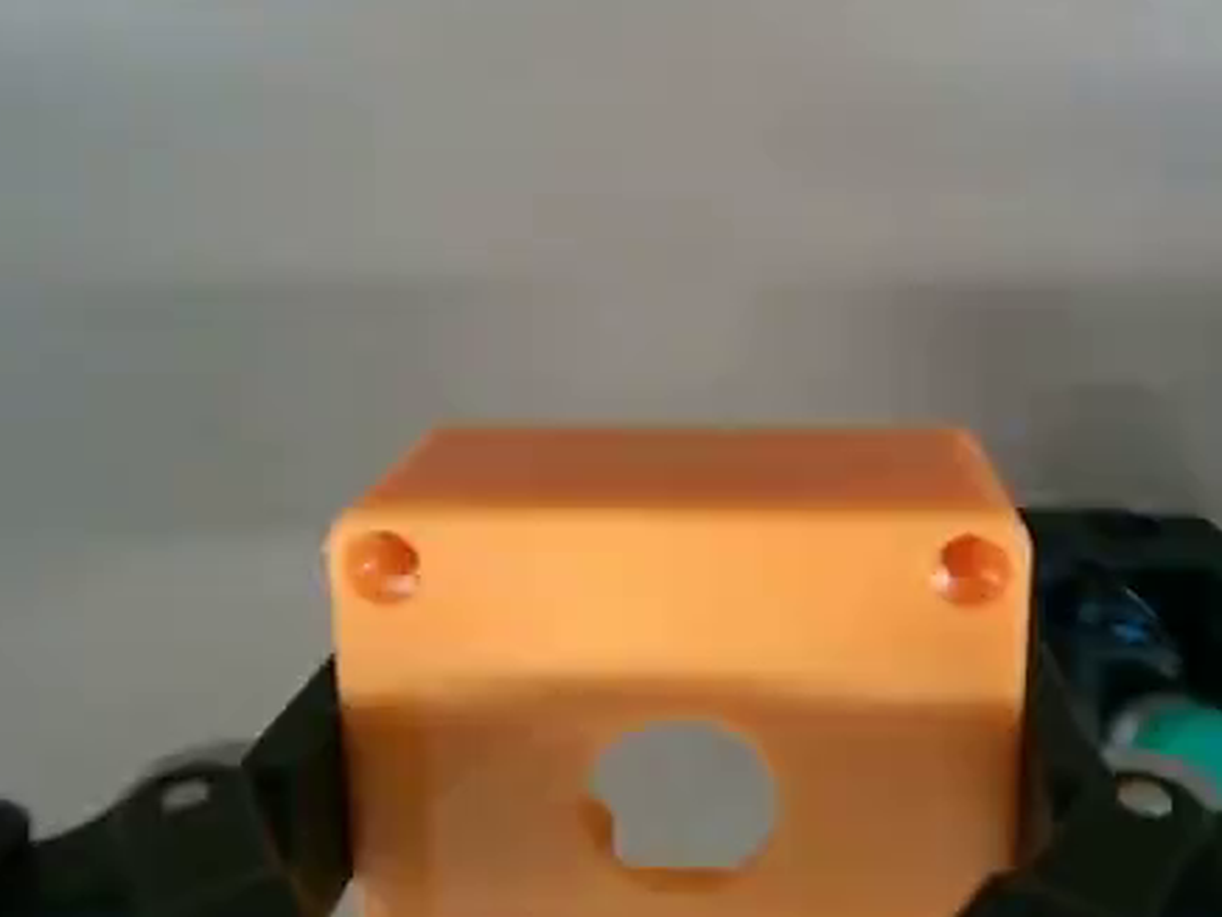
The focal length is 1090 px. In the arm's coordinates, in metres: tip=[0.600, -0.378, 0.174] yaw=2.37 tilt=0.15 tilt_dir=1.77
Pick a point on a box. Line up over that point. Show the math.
Box: pixel (679, 677)
Spot straight below the gripper: (673, 347)
Offset right in the picture ≈ -0.004 m
Offset up in the picture ≈ 0.018 m, ignoring height (the point only appears below the landing spot because of the viewpoint)
Picture right, in the arm's axes = (cos(yaw), sin(yaw)) = (cos(2.37), sin(2.37)) = (-0.717, 0.697)
Picture up, in the arm's axes = (-sin(yaw), cos(yaw)) = (-0.697, -0.717)
Move = offset right · picture right + offset up · picture up = -0.004 · (-0.717, 0.697) + 0.018 · (-0.697, -0.717) = (-0.010, -0.016) m
New position = tip + move = (0.600, -0.378) + (-0.010, -0.016) = (0.590, -0.394) m
Distance to move = √((-0.010)² + (-0.016)²) = 0.019 m
Lined up to begin with (within 0.02 m)? 0.019 < 0.02, so yes
